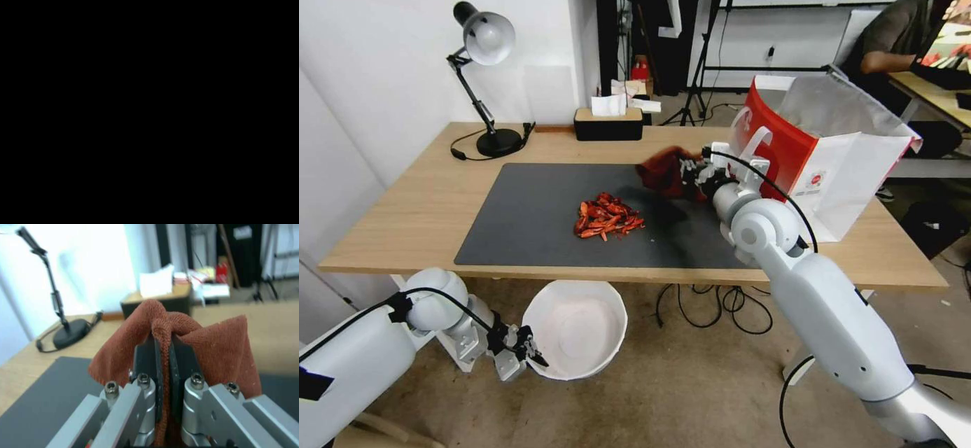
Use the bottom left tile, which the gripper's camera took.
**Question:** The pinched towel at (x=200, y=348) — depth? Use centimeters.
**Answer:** about 12.6 centimeters

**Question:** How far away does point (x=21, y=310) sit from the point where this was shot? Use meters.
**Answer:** about 1.049 meters

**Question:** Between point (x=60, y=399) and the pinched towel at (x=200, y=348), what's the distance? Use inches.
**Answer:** about 16.8 inches

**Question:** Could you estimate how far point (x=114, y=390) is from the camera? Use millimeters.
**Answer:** about 87 millimeters

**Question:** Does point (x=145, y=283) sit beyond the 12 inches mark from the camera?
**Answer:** yes

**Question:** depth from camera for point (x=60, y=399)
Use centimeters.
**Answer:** about 43.0 centimeters

